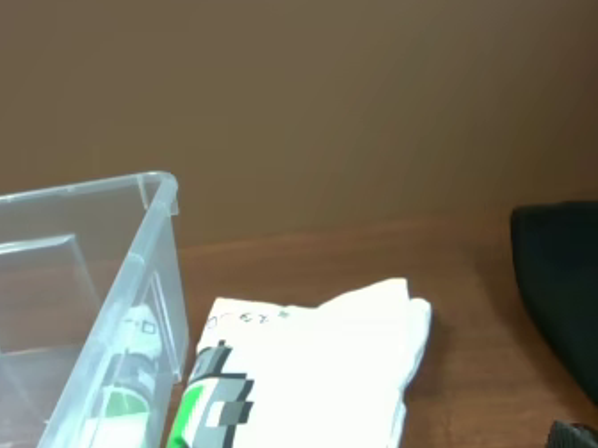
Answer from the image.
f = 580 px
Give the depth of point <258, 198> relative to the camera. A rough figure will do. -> About 61 centimeters
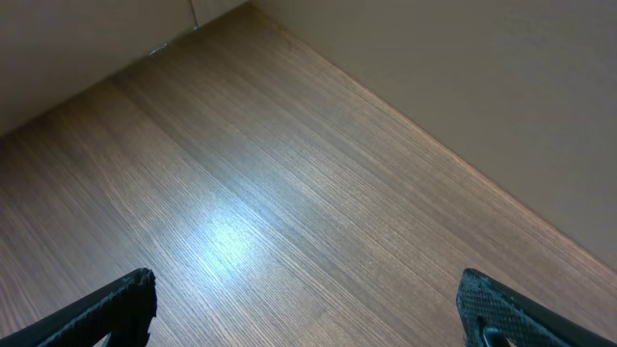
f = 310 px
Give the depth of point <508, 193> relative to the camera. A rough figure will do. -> About 42 centimeters
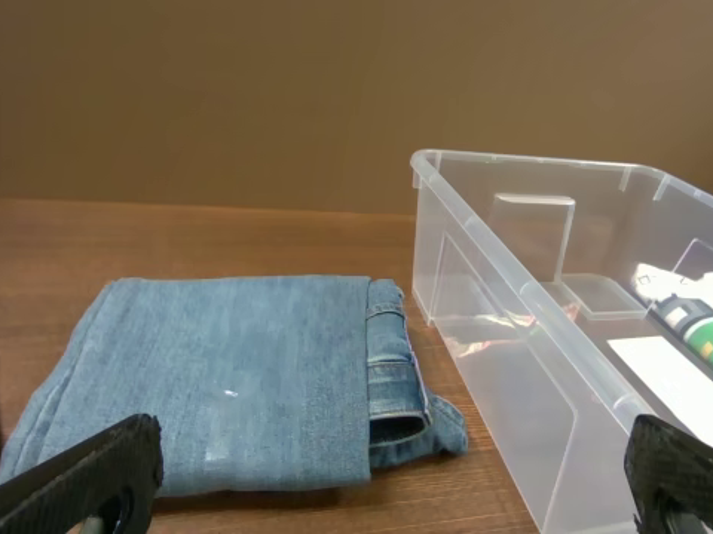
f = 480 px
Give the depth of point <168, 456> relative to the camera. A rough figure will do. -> About 26 centimeters
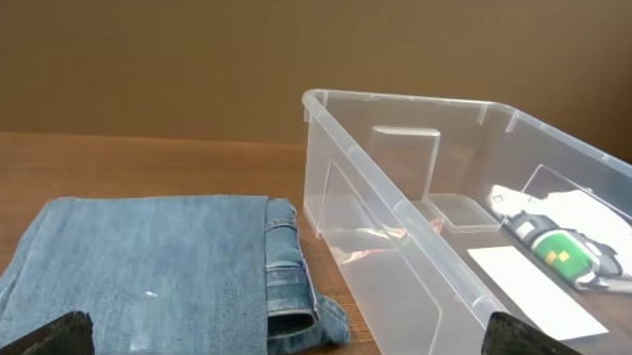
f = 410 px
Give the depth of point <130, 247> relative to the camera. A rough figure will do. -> About 31 centimeters
